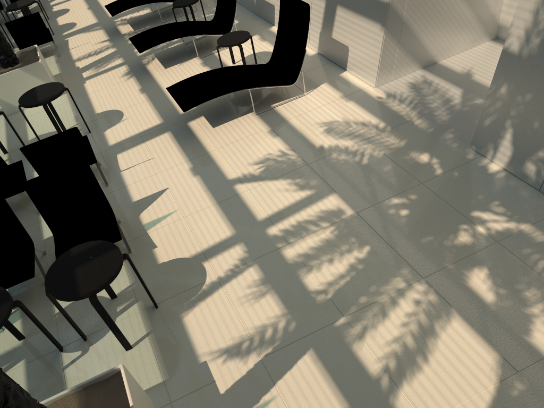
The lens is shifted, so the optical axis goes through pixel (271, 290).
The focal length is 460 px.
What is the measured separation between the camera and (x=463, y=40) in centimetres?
671

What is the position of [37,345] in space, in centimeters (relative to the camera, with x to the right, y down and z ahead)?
(-229, 54, 452)

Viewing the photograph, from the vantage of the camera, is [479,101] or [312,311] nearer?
[312,311]

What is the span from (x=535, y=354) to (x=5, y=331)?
487cm

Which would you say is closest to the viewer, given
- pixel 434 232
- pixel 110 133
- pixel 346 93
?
pixel 434 232

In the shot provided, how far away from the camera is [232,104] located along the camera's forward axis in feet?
23.2

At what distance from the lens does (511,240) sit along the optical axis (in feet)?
14.1

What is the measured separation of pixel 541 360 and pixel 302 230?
2.52 m

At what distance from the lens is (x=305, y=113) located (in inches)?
256

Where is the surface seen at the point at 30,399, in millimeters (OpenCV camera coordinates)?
(-1210, 546, 2321)

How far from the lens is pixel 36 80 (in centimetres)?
819

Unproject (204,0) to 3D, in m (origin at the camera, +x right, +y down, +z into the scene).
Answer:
(-1.57, -6.70, 10.71)

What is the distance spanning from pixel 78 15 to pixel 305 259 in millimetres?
11112

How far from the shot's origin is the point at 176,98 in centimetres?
654

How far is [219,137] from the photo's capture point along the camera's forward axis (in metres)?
6.50

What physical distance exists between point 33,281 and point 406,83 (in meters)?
5.55

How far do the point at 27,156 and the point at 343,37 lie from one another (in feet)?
15.7

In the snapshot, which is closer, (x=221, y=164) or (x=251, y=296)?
(x=251, y=296)

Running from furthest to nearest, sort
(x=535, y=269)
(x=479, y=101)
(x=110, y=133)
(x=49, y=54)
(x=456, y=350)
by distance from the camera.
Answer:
(x=49, y=54) → (x=110, y=133) → (x=479, y=101) → (x=535, y=269) → (x=456, y=350)

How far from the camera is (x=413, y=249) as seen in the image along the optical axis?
4.45 meters

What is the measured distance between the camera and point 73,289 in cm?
380

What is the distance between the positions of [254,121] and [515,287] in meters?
4.27
